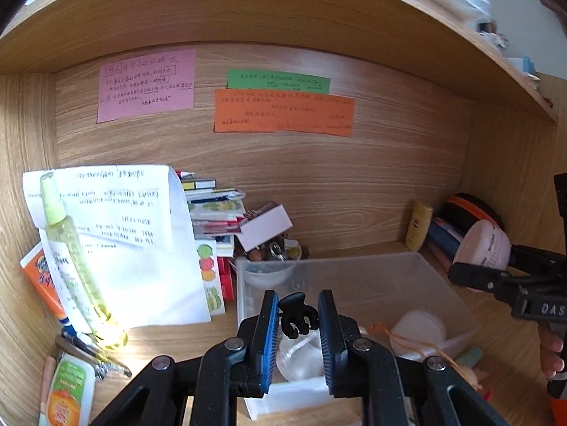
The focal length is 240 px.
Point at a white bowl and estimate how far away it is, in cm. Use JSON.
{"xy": [269, 272], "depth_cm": 30.0}
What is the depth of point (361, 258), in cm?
31.3
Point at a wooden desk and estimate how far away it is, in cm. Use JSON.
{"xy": [173, 345], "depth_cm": 24.6}
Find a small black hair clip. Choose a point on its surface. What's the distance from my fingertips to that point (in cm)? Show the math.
Where the fingertips would meet: at (299, 300), depth: about 13.1 cm
Small black hair clip: at (297, 314), depth: about 11.9 cm
Forward = object depth - fingertip depth = 11.9 - 13.1 = -1.2 cm
Right of the fingertips: about -0.1 cm
Down from the fingertips: about 0.5 cm
Total distance = sqrt(forward^2 + right^2 + down^2) = sqrt((-1.2)^2 + (-0.1)^2 + 0.5^2) = 1.3 cm
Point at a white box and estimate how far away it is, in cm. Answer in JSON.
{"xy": [266, 226], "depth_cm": 31.4}
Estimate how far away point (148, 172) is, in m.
0.145
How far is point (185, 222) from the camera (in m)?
0.213
